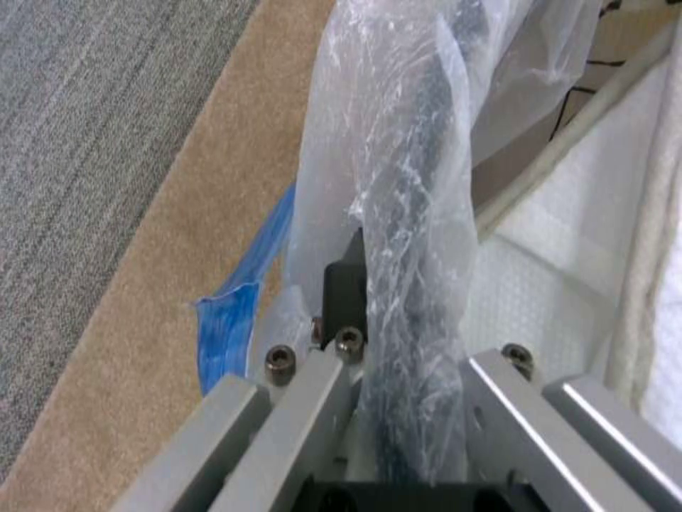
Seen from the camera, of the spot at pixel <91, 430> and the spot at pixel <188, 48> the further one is the spot at pixel <188, 48>.
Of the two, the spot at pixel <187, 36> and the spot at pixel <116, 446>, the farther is the spot at pixel <187, 36>.
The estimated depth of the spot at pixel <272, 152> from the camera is 17 inches.
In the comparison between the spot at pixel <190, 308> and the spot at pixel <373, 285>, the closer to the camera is the spot at pixel <373, 285>.
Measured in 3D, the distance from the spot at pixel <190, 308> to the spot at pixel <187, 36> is 11 inches.
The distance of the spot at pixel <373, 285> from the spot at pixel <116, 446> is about 16 inches.
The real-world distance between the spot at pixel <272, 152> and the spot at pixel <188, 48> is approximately 7 inches.
